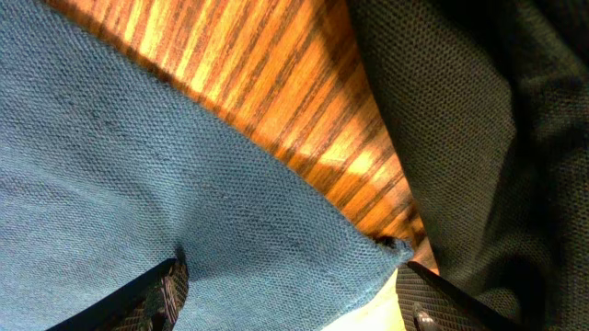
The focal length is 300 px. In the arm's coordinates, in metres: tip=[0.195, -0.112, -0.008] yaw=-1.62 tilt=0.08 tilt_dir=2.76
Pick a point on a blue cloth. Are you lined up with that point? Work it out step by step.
Blue cloth: at (135, 180)
Spot straight below the gripper: (291, 273)
Offset right in the image ≈ -0.043 m
Offset up in the image ≈ 0.033 m
Image right, in the arm's axes = (cos(yaw), sin(yaw)) = (cos(-1.62), sin(-1.62)) = (-0.049, -0.999)
Image up, in the arm's axes = (-sin(yaw), cos(yaw)) = (0.999, -0.049)
Move = offset right × image right + offset up × image up = -0.043 × (-0.049, -0.999) + 0.033 × (0.999, -0.049) = (0.035, 0.041) m
Target = tip + move = (0.195, -0.112) + (0.035, 0.041) = (0.230, -0.071) m
Length of the move = √(0.035² + 0.041²) = 0.054 m
Lined up (within 0.02 m)? 0.054 ≥ 0.02, so no
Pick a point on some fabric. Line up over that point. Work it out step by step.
Fabric: at (475, 63)
Spot straight below the gripper: (291, 273)
Offset right in the image ≈ 0.038 m
Offset up in the image ≈ 0.066 m
Image right, in the arm's axes = (cos(yaw), sin(yaw)) = (cos(-1.62), sin(-1.62)) = (-0.049, -0.999)
Image up, in the arm's axes = (-sin(yaw), cos(yaw)) = (0.999, -0.049)
Move = offset right × image right + offset up × image up = 0.038 × (-0.049, -0.999) + 0.066 × (0.999, -0.049) = (0.064, -0.041) m
Target = tip + move = (0.195, -0.112) + (0.064, -0.041) = (0.259, -0.153) m
Length of the move = √(0.064² + (-0.041)²) = 0.076 m
Lined up to begin with (within 0.02 m)? 0.076 ≥ 0.02, so no
